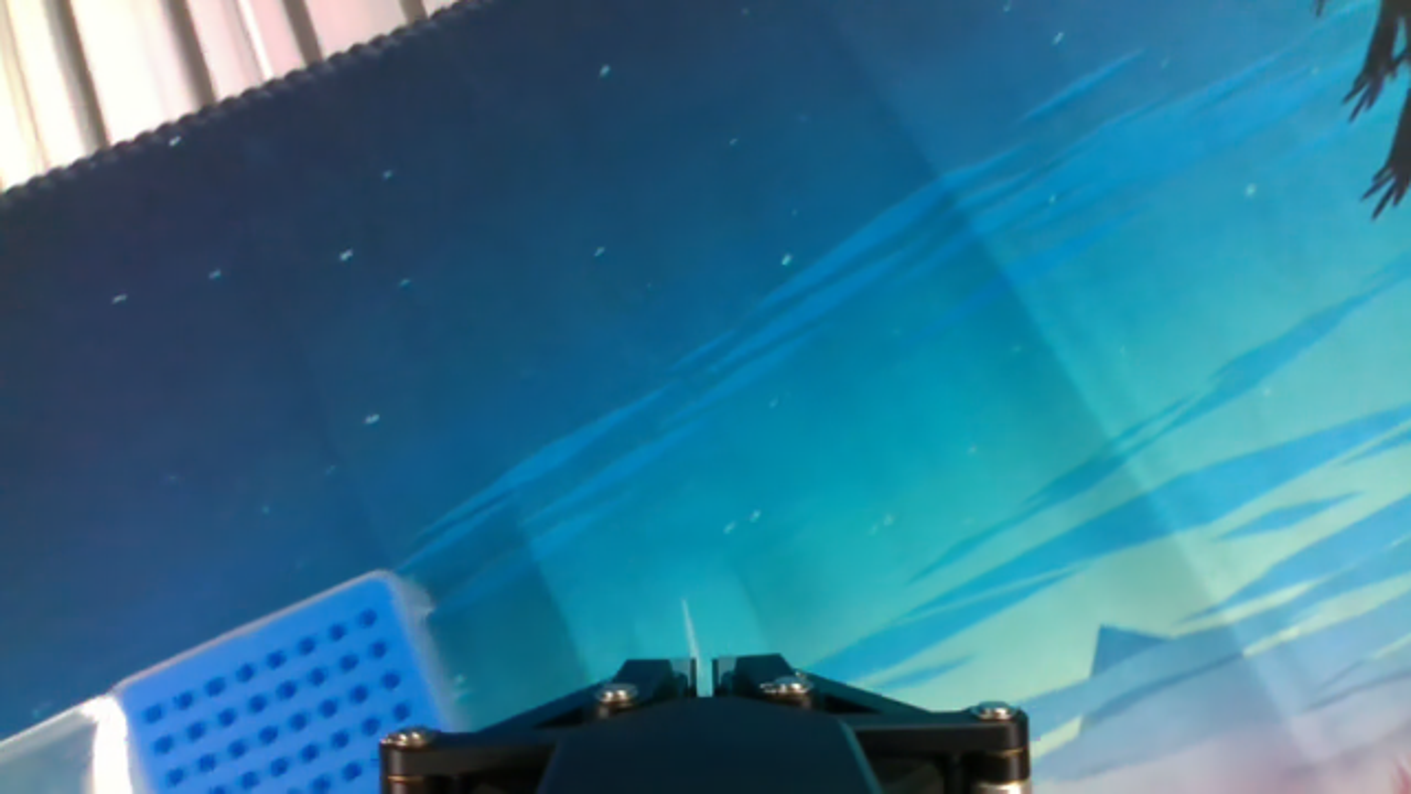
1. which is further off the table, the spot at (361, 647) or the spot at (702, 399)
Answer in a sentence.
It's the spot at (361, 647).
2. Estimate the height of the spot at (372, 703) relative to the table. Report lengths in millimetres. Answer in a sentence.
It's 33 mm up.
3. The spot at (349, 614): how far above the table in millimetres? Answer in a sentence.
Its height is 34 mm.
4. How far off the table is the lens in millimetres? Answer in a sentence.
It's 314 mm up.
